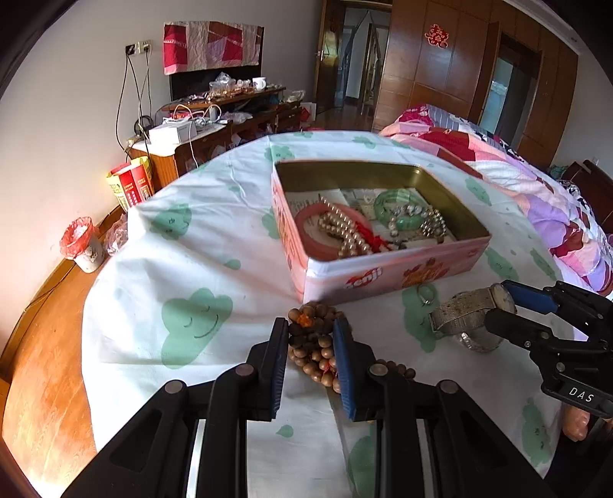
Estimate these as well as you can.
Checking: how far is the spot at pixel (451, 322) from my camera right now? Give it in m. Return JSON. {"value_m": 0.137}
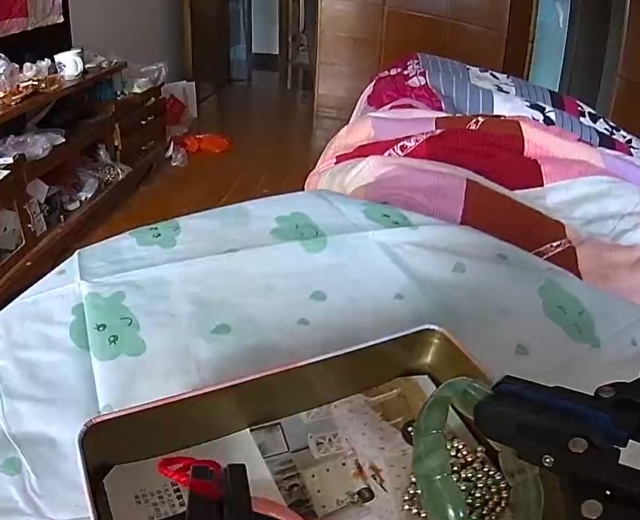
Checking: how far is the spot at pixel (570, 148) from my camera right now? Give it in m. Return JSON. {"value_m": 0.831}
